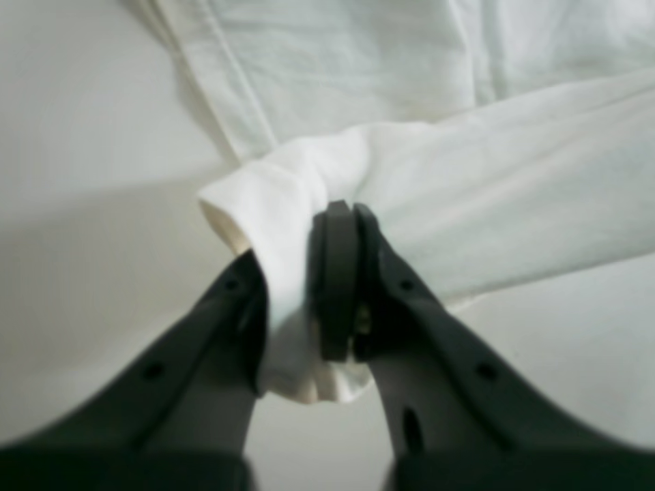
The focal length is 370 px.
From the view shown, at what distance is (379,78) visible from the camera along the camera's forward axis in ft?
0.577

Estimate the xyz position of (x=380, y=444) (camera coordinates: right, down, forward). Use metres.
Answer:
(0.029, 0.108, 0.200)

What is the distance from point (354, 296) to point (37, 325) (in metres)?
0.178

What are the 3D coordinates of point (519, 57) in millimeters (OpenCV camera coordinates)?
(85, -83, 164)

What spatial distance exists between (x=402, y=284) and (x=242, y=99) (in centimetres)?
12.7

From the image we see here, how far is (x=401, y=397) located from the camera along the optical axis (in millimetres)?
84

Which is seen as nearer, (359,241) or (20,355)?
(359,241)

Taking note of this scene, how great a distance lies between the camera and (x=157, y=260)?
182mm

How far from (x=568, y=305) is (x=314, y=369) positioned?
0.169 metres

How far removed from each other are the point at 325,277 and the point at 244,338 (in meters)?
0.025

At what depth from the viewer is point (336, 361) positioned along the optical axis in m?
0.103

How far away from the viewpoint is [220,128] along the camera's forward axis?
0.177 m

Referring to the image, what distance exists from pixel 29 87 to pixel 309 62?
5.15 inches

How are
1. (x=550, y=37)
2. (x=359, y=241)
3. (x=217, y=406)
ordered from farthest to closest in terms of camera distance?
(x=550, y=37) > (x=359, y=241) > (x=217, y=406)

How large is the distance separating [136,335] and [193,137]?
10.3 centimetres

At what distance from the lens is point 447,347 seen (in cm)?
6.8

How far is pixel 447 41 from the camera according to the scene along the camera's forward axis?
169 millimetres

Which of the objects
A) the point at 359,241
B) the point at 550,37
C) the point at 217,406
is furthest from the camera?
the point at 550,37

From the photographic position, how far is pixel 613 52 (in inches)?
6.53

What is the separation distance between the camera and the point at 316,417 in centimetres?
19.6

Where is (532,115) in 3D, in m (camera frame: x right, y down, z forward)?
(0.090, -0.057, 0.163)

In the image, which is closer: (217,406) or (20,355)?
(217,406)

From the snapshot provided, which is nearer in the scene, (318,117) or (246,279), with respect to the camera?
(246,279)
